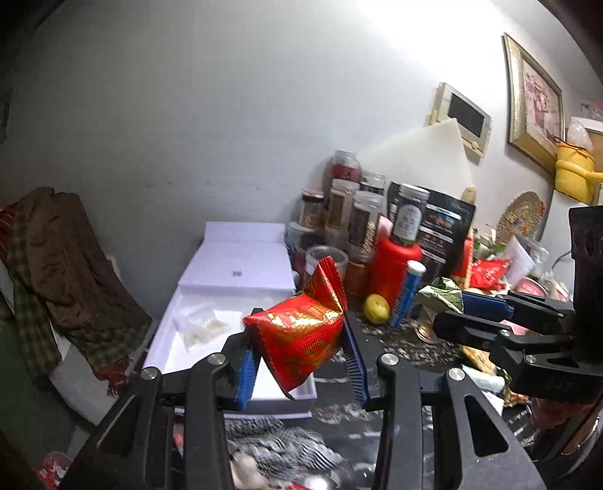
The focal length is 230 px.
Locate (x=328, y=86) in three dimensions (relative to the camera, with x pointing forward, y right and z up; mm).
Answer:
(473, 69, 432)

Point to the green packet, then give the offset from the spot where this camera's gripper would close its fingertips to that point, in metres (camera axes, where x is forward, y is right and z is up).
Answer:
(441, 298), offset (-0.008, 0.087, 0.008)

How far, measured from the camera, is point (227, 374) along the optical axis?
7.3 centimetres

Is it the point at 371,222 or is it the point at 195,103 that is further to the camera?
the point at 195,103

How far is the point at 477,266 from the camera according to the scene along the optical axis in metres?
0.491

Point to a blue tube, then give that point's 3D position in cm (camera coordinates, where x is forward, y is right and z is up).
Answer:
(407,294), at (39.4, 19.9, -7.3)

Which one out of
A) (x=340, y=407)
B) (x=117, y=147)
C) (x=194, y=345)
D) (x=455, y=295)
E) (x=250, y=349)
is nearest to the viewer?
(x=250, y=349)

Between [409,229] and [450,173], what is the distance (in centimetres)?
32.4

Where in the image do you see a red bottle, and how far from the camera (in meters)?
(392, 264), 0.434 meters

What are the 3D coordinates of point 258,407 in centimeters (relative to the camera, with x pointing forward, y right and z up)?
(23.3, -5.1, -18.4)

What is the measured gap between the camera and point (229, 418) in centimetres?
23.5

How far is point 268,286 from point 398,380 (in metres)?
0.369

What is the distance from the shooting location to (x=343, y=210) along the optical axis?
48.0 centimetres

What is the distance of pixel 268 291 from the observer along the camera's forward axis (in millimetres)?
418

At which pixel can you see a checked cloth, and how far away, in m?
(279, 449), 0.172 m

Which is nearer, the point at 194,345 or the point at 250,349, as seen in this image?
the point at 250,349

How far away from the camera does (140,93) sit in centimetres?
43.6

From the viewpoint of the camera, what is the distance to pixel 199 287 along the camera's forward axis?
395 millimetres

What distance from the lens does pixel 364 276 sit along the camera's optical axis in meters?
0.493

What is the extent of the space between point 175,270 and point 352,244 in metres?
0.587

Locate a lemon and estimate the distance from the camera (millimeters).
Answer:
(377,307), 425 millimeters

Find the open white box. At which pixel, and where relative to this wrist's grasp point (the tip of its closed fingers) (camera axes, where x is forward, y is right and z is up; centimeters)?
(234, 298), offset (28.4, -12.4, -4.5)

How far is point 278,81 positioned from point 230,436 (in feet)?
2.308
